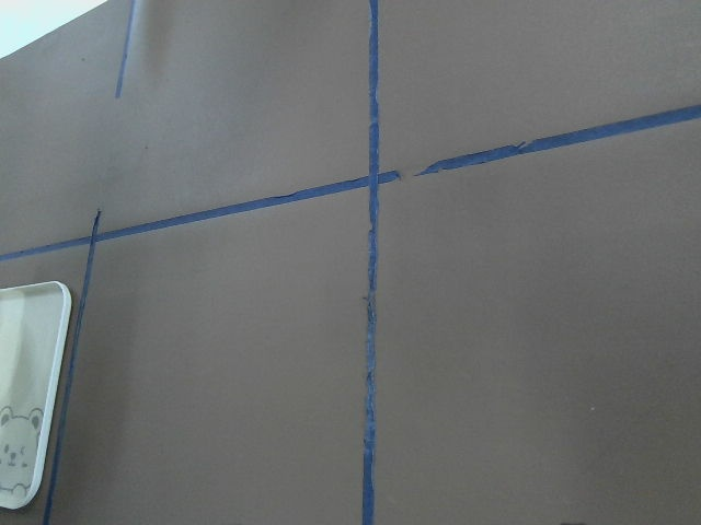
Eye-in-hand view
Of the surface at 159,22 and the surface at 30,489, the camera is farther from the surface at 159,22.
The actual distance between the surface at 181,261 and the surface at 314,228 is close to 17.4 cm.
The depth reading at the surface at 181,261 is 55.7 cm.
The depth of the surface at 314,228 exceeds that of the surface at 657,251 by 14.3 cm.
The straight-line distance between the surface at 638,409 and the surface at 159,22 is 72.5 cm.
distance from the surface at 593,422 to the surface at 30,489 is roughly 59.8 cm
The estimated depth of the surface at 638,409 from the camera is 32.0 cm.
